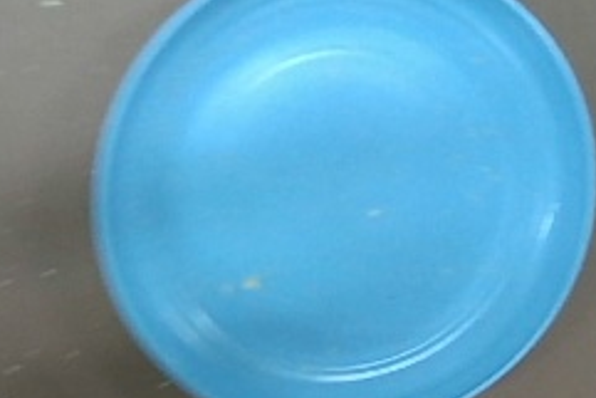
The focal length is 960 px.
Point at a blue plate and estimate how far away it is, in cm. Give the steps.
Pixel: (349, 166)
Edges: (95, 189), (594, 189)
Apparent size = 594 − 95 = 499 px
Actual size ≈ 19.9 cm
Depth = focal length × actual size / apparent size = 960 × 19.9 / 499 = 38.3 cm
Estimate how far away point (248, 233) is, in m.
0.399
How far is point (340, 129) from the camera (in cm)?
38.9
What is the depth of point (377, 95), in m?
0.386
